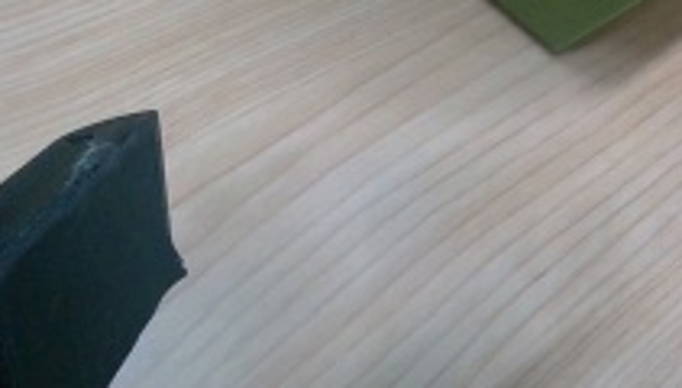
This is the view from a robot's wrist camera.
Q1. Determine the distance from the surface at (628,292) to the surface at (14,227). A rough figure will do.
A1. 5 inches.

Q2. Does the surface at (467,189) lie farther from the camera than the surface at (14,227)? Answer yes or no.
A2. Yes.

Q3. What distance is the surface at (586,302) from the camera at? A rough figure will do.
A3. 6 inches.

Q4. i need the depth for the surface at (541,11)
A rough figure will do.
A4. 7 inches.

